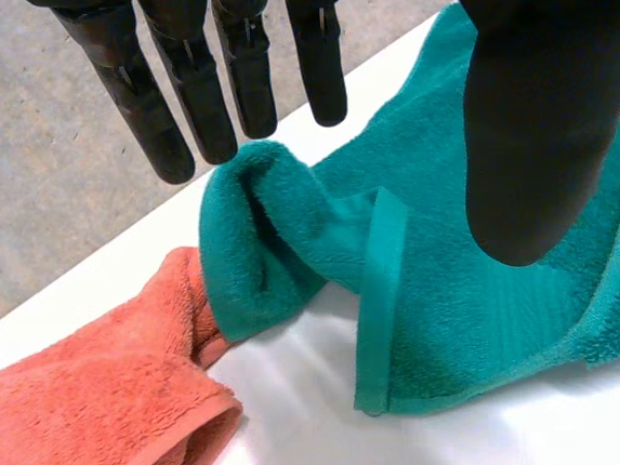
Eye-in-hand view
Seen from the camera, point (x=252, y=361) lies at a depth of 0.265m.
The range from the camera to point (x=559, y=304) is 0.192m.
In the depth comparison of point (x=611, y=316) and point (x=174, y=328), the closer one is point (x=611, y=316).
The camera depth at point (x=458, y=277) is 0.225m.
In the real scene, point (x=252, y=361) and point (x=458, y=277) are separated by 0.134m, point to point.
Relative to the camera, point (x=214, y=310) sits at a depth of 0.260m.
The distance from the camera to point (x=268, y=194) is 0.242m.
